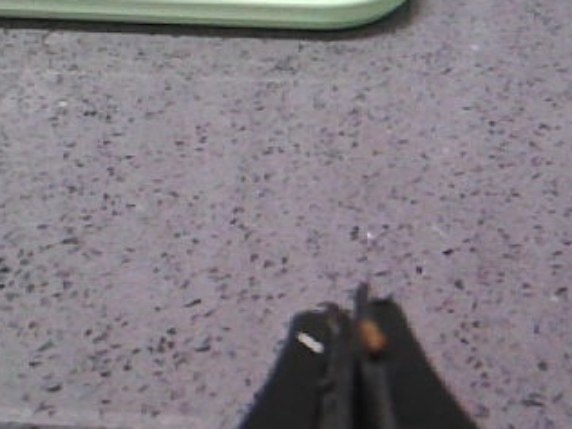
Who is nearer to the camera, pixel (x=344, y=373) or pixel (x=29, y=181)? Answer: pixel (x=344, y=373)
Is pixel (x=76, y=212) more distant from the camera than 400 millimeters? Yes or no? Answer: No
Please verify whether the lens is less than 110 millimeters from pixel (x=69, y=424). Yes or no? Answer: No
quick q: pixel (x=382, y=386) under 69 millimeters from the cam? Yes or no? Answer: No
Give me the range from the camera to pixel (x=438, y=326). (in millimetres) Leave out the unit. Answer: 198
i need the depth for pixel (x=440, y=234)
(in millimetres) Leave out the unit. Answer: 221
